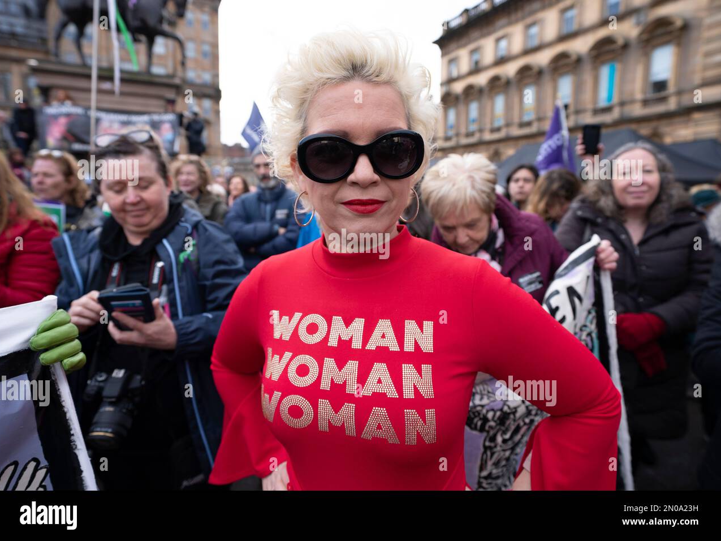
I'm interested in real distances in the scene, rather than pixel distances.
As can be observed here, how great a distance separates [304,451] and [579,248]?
1667mm

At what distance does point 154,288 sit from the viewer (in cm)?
195

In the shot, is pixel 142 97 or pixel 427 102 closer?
pixel 427 102

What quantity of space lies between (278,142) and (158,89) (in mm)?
9623

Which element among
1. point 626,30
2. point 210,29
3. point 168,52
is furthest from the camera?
point 168,52

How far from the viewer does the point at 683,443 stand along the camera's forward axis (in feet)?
11.5

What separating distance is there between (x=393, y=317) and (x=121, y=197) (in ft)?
5.23

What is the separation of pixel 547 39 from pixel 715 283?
938 inches

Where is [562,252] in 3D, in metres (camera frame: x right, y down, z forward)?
(1.16, -0.11, 2.30)

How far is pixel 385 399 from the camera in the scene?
1.08m

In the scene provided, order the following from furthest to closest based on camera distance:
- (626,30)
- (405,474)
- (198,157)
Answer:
1. (626,30)
2. (198,157)
3. (405,474)

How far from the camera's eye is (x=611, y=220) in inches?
99.0

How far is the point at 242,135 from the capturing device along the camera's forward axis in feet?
17.1

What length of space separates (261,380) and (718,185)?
582 cm

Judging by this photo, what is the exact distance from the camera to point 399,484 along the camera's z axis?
1168mm

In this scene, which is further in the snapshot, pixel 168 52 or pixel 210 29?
pixel 168 52

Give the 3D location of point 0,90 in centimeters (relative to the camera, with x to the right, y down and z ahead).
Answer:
(-2695, -1343, 2968)

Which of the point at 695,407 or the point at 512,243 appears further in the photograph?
the point at 695,407

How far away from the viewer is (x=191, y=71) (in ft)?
137

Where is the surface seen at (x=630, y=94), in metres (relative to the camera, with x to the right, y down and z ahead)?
(12.84, -8.37, 18.97)

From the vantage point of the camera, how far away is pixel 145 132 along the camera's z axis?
7.23ft

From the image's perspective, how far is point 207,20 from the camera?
74.9 feet

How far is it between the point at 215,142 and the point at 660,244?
40341 mm
